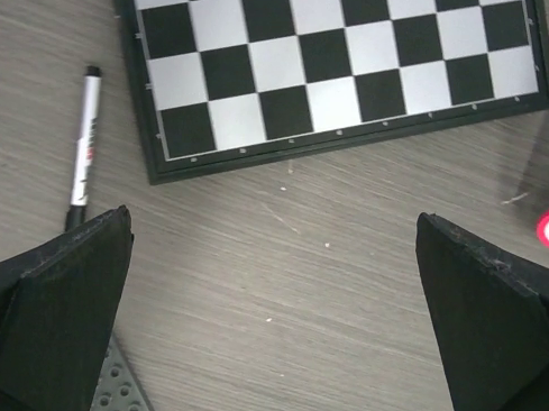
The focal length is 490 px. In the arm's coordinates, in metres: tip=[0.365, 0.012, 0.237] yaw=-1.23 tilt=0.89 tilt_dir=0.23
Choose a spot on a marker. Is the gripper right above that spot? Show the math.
Marker: at (84, 147)
Where the gripper would land: (239, 191)
Offset right in the image ≈ -0.111 m
Offset up in the image ≈ 0.032 m
Image right, in the arm's axes = (cos(yaw), sin(yaw)) = (cos(-1.23), sin(-1.23)) = (0.334, -0.942)
Image up, in the arm's axes = (-sin(yaw), cos(yaw)) = (0.942, 0.334)
Move = offset right × image right + offset up × image up = -0.111 × (0.334, -0.942) + 0.032 × (0.942, 0.334) = (-0.007, 0.115) m
Target = tip + move = (0.365, 0.012) + (-0.007, 0.115) = (0.358, 0.127) m
Length of the move = √((-0.007)² + 0.115²) = 0.115 m
Lined up (within 0.02 m)? 0.115 ≥ 0.02, so no
